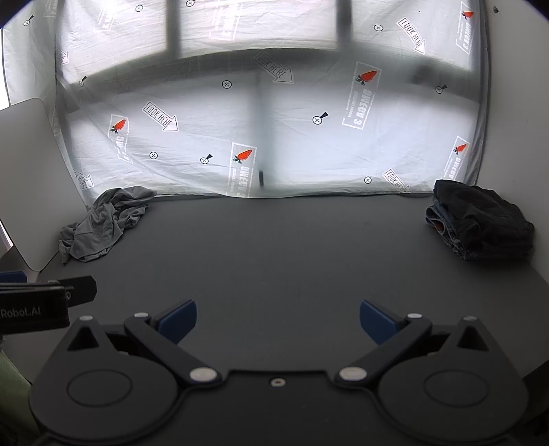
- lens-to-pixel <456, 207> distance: 59.8 cm
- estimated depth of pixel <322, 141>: 79.1 cm
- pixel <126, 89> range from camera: 65.7 cm
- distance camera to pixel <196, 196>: 92.0 cm
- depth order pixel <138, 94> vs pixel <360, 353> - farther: pixel <138, 94>
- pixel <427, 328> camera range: 7.5 cm
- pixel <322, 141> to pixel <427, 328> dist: 80.1 cm
